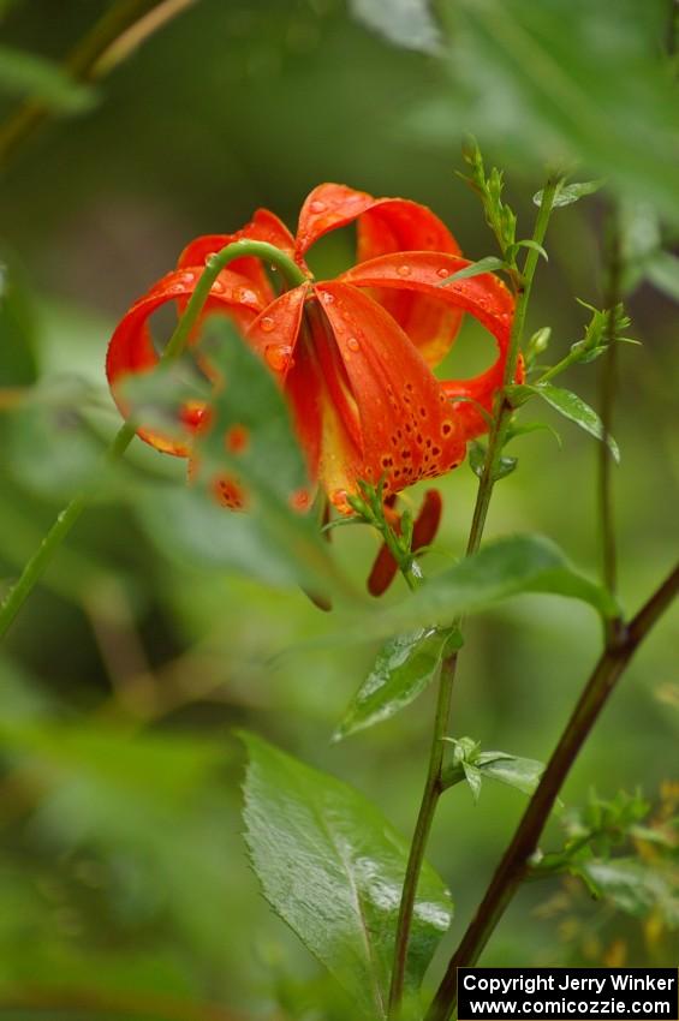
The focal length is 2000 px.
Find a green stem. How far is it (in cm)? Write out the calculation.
Pixel: (606, 416)
Edges: (606, 585), (613, 210)
Span in pixels = √((613 − 606)² + (585 − 210)²) = 375 px
True span ≈ 7.3 cm
Depth = focal length × true span ÷ span in pixels = 2000 × 7.3 ÷ 375 = 38.9 cm
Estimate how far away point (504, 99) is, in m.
0.298
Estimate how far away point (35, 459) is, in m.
0.323
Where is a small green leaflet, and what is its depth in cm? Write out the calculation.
Pixel: (337, 873)
Edges: (243, 734), (414, 989)
Span in pixels = √((414 − 243)² + (989 − 734)²) = 307 px
True span ≈ 6.4 cm
Depth = focal length × true span ÷ span in pixels = 2000 × 6.4 ÷ 307 = 41.7 cm
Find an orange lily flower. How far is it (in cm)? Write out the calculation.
Pixel: (345, 339)
Edges: (140, 299), (500, 375)
Span in pixels = √((500 − 140)² + (375 − 299)²) = 368 px
True span ≈ 8.2 cm
Depth = focal length × true span ÷ span in pixels = 2000 × 8.2 ÷ 368 = 44.6 cm
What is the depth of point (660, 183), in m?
0.289
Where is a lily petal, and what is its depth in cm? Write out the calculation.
Pixel: (387, 399)
Edges: (349, 286), (416, 481)
Span in pixels = √((416 − 349)² + (481 − 286)²) = 206 px
True span ≈ 4.4 cm
Depth = focal length × true span ÷ span in pixels = 2000 × 4.4 ÷ 206 = 42.7 cm
